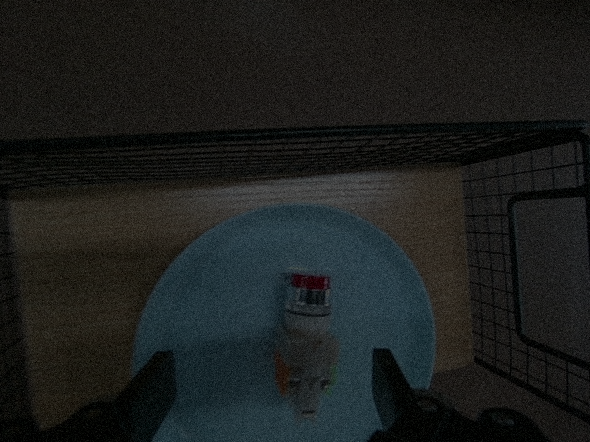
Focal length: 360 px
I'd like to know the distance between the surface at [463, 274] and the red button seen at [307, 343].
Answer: Approximately 140 millimetres.
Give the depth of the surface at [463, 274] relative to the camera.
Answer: Approximately 269 millimetres.
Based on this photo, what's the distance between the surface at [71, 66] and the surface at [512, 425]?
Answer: Approximately 424 millimetres.
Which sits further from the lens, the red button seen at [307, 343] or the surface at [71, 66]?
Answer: The surface at [71, 66].
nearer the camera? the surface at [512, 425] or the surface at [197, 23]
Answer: The surface at [512, 425].
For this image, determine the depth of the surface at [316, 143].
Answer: Approximately 163 millimetres.
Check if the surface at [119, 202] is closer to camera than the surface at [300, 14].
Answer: Yes.
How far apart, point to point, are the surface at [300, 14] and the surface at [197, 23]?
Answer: Approximately 114 millimetres.
